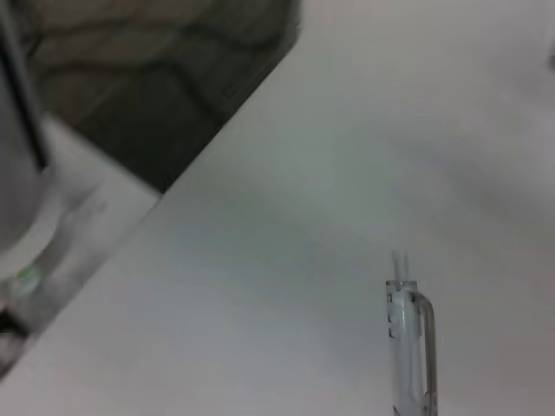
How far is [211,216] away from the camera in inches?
12.50

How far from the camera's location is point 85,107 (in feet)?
4.13

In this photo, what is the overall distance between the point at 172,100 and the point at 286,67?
99.8 centimetres

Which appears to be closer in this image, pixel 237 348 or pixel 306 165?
pixel 237 348

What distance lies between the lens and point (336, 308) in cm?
31.0

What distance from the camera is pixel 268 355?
29.1 cm

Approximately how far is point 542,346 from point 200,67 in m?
1.20

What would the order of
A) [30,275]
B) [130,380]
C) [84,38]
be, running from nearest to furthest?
[130,380]
[30,275]
[84,38]

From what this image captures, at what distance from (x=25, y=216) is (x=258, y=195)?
455 mm

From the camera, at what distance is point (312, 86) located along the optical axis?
37.2 centimetres

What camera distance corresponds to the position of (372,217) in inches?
13.40

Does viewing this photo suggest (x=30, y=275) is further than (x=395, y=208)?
Yes

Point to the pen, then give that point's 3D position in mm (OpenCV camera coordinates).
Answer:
[408,347], at (73, 80, 308)

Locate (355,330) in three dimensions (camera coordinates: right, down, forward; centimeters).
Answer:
(4.2, 7.1, 30.7)

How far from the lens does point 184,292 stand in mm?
296

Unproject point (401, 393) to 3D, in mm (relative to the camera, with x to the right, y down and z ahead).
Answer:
(66, 104, 297)

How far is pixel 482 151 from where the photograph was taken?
0.38 metres

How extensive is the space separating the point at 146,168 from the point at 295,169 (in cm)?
93.8
